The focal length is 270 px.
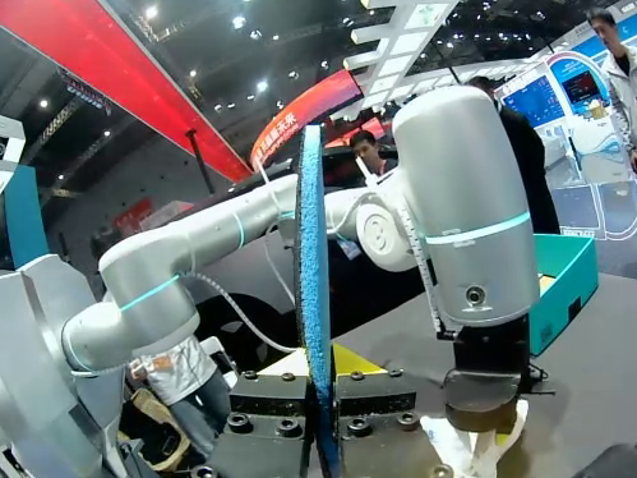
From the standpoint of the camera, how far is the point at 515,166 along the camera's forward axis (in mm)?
164

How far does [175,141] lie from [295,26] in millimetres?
3665

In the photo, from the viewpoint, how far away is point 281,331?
2.61 meters

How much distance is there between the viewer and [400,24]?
15.467 feet

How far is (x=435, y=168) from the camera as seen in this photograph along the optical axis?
0.18 metres

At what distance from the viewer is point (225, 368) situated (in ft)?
6.92

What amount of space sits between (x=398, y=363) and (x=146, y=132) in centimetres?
649.3

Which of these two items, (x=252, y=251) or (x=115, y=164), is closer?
(x=252, y=251)

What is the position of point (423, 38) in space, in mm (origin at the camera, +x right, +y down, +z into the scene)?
(2674, -5224, 5232)

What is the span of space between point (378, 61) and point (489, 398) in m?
7.39

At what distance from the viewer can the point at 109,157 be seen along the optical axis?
4814mm

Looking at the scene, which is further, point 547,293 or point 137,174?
point 137,174

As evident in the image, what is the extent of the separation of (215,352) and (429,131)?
7.641 ft

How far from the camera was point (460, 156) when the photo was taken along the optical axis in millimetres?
164

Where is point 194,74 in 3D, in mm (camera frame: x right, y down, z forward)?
(-2545, -3393, 4407)

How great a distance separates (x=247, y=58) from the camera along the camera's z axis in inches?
181.68

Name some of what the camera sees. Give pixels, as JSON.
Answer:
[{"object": "insole", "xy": [314, 261]}]

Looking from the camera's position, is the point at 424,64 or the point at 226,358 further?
the point at 424,64
